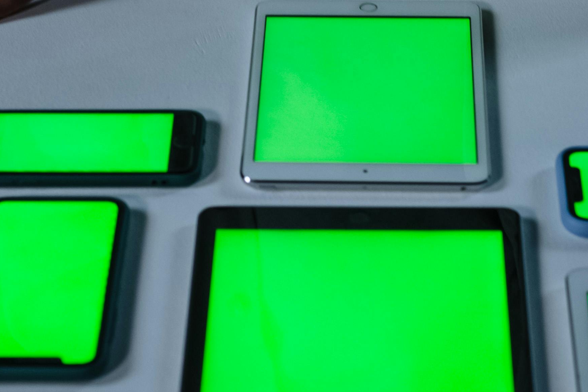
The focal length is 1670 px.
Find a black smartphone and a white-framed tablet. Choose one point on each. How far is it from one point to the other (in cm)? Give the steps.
Black smartphone: at (75, 147), depth ≈ 94.5 cm
White-framed tablet: at (366, 95), depth ≈ 97.4 cm
Gap in the image plane ≈ 16.6 cm
Depth gap = 97.4 − 94.5 = 2.9 cm
Distance = √(gap in the image plane² + depth gap²) = √(16.6² + 2.9²) = 16.9 cm
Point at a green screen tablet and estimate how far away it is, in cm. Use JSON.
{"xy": [356, 358], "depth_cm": 83.2}
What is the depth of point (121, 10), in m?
1.063
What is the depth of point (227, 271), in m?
0.873
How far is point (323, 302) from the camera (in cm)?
85.5
